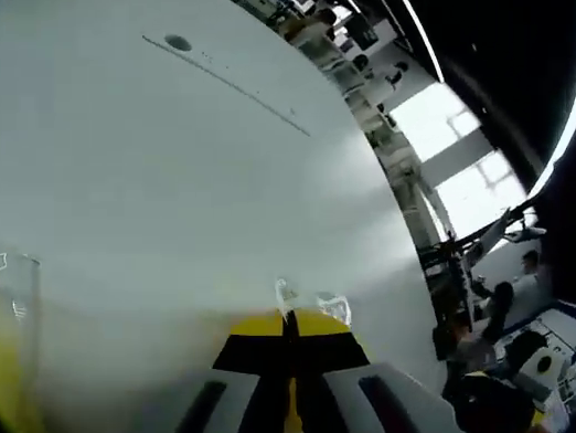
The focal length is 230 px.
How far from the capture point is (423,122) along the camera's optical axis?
4346mm

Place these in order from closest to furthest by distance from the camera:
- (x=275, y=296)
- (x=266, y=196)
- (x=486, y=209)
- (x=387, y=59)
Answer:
(x=275, y=296) < (x=266, y=196) < (x=486, y=209) < (x=387, y=59)

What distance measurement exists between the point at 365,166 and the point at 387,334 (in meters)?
0.418

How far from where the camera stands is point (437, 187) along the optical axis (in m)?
4.051

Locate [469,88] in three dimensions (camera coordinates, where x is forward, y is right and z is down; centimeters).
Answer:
(321.9, 382.1, -257.7)

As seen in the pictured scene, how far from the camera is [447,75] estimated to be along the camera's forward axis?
375.2cm

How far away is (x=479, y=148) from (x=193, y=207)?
5.433 metres

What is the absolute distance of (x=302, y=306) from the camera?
0.603ft

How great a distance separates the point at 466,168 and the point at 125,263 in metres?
5.247

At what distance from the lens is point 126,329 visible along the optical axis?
85 millimetres

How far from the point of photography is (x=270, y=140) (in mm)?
266

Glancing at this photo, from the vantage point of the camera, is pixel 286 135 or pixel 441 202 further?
pixel 441 202

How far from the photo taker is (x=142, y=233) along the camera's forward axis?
4.52 inches

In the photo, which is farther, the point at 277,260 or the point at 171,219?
the point at 277,260

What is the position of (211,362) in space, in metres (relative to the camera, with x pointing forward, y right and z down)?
(0.109, -0.043, 0.084)

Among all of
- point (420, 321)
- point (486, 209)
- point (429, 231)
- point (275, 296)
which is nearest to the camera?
point (275, 296)

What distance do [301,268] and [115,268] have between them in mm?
151

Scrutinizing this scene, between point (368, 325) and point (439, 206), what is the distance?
4724 mm

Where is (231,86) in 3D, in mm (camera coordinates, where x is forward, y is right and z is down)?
(256, -72, -162)

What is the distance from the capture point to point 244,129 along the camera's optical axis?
9.22 inches

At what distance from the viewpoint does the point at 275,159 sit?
0.833ft

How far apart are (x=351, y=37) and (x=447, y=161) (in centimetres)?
314.2

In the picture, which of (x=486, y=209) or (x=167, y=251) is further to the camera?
(x=486, y=209)
